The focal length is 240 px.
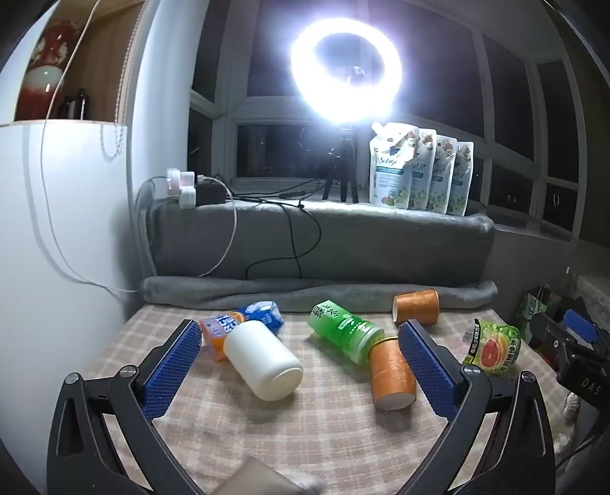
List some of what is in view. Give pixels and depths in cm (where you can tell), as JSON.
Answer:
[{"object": "white bottle", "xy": [263, 360], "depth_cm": 24.7}, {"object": "grapefruit-label bottle", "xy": [493, 347], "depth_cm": 23.9}, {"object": "green bottle", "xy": [344, 331], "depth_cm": 32.2}, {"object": "checked tablecloth", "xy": [312, 430], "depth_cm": 21.4}, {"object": "ring light", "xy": [344, 73]}]

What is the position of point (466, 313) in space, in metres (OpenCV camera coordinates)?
(0.377, 0.137, 0.426)

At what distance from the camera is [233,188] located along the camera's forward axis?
111.9cm

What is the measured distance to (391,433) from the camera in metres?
0.202

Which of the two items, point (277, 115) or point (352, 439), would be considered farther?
point (277, 115)

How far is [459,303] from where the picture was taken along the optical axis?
43.2 cm

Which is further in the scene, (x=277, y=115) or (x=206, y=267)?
(x=277, y=115)

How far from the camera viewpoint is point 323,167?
1.156 m

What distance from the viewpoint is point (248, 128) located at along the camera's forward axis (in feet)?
3.479

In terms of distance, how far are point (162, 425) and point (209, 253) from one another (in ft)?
1.106

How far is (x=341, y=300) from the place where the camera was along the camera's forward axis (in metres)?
0.440

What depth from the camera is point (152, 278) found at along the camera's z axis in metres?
0.416

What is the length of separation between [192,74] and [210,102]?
34.8 cm

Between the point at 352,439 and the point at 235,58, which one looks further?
the point at 235,58

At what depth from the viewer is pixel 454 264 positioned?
469 millimetres

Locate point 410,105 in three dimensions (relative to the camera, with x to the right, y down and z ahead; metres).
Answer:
(0.598, -0.814, 0.999)

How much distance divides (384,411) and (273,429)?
0.139 meters

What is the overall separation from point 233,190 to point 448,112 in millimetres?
1322
